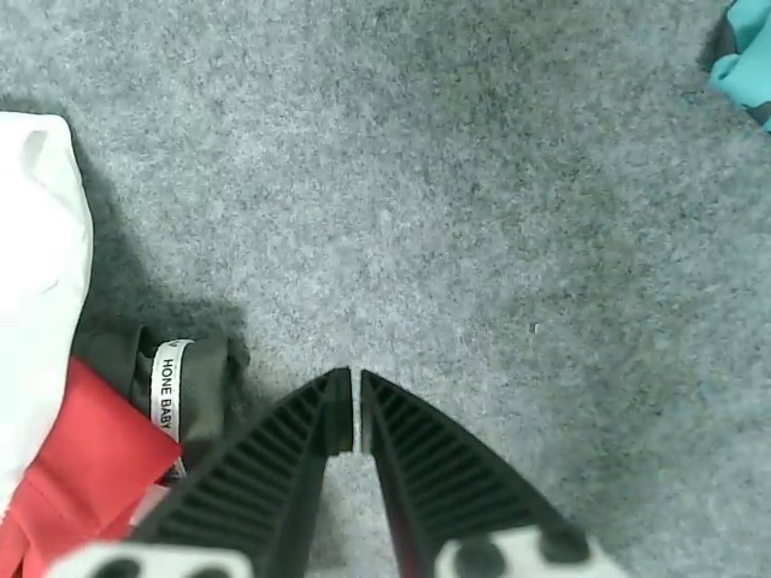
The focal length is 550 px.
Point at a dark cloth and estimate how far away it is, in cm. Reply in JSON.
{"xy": [216, 373], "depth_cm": 19.1}
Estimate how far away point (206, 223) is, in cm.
20.1
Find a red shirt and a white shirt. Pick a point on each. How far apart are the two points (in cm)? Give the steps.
Red shirt: at (83, 469), depth: about 16.7 cm
White shirt: at (36, 276), depth: about 17.8 cm
Difference in the image plane: about 6.2 cm
Depth difference = 17.8 - 16.7 = 1.1 cm
Straight-line distance = sqrt(difference in the image plane^2 + depth difference^2) = sqrt(6.2^2 + 1.1^2) = 6.3 cm
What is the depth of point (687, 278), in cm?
20.8
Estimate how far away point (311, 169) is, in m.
0.193
